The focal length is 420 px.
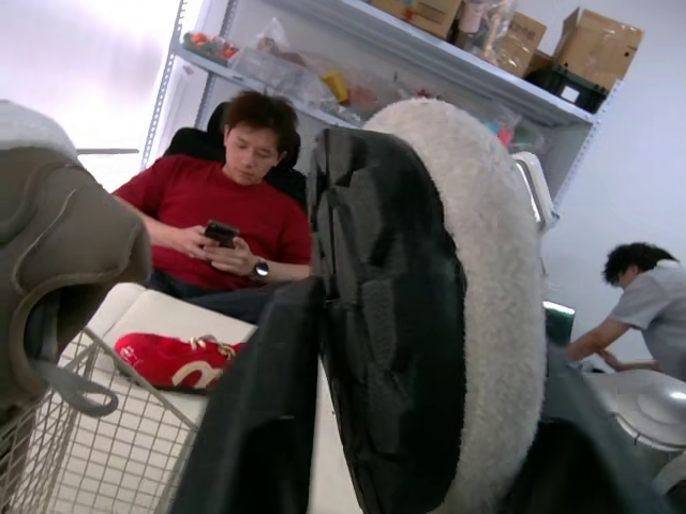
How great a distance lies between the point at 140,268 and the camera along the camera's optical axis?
0.18 metres

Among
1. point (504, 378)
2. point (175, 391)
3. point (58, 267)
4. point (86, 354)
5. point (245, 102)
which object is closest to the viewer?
point (504, 378)

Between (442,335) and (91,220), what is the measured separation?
0.541 ft

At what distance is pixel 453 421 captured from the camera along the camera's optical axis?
58mm

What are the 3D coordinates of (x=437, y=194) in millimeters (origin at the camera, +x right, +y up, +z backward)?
(14, 9, -62)

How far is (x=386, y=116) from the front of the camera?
2.98 inches

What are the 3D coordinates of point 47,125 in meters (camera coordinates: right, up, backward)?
(-0.134, 0.059, -0.190)

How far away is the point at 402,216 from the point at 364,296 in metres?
0.01

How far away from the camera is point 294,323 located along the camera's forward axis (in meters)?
0.07

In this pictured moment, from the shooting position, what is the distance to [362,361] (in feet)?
0.22

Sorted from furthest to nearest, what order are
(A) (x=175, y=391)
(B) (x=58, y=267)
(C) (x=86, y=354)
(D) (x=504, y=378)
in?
(A) (x=175, y=391), (C) (x=86, y=354), (B) (x=58, y=267), (D) (x=504, y=378)

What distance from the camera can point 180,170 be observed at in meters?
1.27

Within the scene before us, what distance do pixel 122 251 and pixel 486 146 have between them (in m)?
0.16

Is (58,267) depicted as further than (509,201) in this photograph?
Yes

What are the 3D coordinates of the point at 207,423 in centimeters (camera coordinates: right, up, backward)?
(-2.0, -2.4, -6.0)

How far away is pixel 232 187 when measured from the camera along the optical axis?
4.140 ft

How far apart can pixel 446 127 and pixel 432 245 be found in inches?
0.74

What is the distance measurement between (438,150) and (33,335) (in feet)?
0.63

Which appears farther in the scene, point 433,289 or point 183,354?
point 183,354

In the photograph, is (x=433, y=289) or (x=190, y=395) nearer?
(x=433, y=289)

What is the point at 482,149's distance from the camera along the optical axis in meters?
0.06

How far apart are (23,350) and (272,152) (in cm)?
115.3

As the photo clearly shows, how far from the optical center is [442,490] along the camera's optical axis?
2.37 inches
